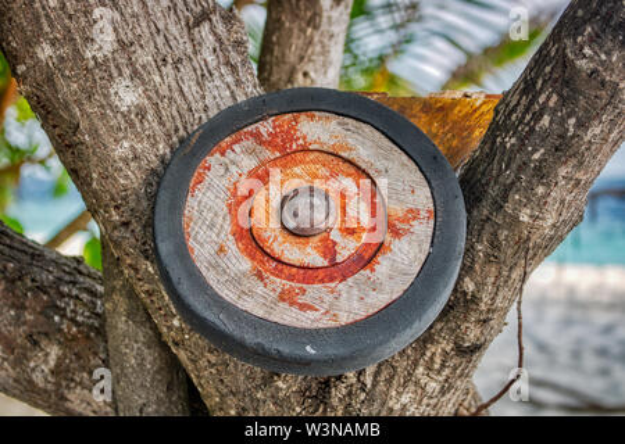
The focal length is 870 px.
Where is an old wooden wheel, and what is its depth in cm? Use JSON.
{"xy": [310, 231], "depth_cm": 55.5}
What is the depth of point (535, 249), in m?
0.588
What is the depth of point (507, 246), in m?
0.584
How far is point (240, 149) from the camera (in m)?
0.579
